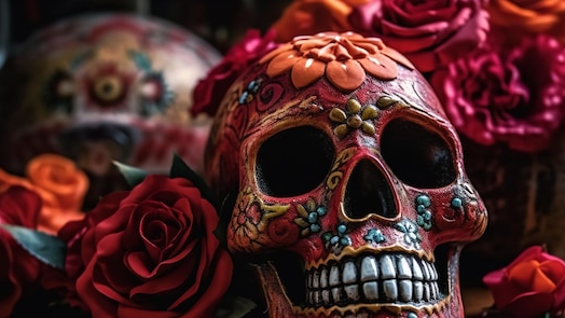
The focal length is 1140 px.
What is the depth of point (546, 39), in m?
0.731
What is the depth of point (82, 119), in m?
0.889
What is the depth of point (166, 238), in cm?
59.0
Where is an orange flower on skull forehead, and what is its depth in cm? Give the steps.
Position in the image: (334, 59)
Edge pixels: (261, 59), (408, 60)
Apparent size = √((408 - 261)² + (60 - 59)²) = 147 px
Physical size ≈ 7.7 cm
Distance from the camera = focal length × physical size / apparent size = 1140 × 7.7 / 147 = 59.7 cm
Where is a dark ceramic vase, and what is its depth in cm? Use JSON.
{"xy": [533, 195], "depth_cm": 72.8}
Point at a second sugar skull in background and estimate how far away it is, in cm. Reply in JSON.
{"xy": [101, 94], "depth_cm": 89.1}
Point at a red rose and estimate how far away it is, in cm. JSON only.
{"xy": [151, 260], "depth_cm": 59.3}
